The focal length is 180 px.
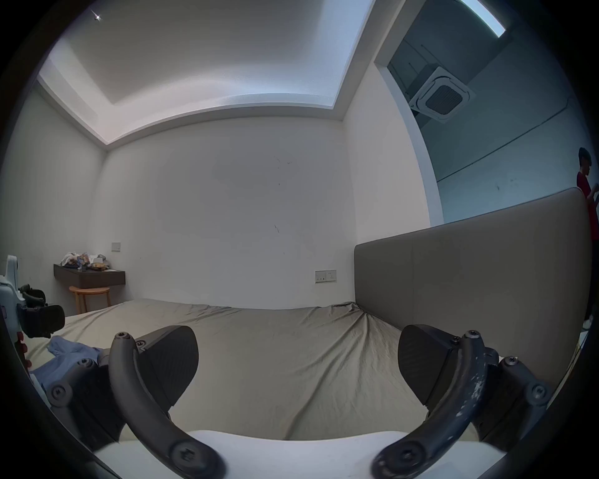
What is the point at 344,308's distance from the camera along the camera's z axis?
1.29 meters

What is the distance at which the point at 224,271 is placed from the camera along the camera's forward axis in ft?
4.41

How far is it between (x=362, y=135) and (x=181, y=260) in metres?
1.87

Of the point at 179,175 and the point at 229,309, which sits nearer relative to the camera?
the point at 229,309

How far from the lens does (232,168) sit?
4.772 ft

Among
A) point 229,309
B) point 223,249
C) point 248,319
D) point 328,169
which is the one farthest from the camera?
point 328,169

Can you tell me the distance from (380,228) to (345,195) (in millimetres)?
545

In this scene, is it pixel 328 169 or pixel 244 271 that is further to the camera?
pixel 328 169

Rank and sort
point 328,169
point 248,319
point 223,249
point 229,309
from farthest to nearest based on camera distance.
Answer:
point 328,169, point 223,249, point 229,309, point 248,319

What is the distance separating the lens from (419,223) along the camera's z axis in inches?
28.80

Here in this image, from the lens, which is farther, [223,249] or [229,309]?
[223,249]

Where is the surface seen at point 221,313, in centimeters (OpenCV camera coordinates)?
(-56.9, 53.6, 113.5)

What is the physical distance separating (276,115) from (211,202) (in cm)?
114.3

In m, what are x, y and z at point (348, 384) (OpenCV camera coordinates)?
(0.150, 0.448, 0.416)

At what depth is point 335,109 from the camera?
1482 millimetres

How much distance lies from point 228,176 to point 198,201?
0.35 meters

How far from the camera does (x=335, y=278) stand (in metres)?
1.43

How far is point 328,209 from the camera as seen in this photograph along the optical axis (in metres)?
1.50

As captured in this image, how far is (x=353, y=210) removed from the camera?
152.3cm

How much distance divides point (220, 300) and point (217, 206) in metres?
0.79

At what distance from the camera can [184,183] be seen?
138.9cm

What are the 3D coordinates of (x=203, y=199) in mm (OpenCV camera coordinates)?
(-850, -356, 1394)

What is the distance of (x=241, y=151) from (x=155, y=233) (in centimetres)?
113.0
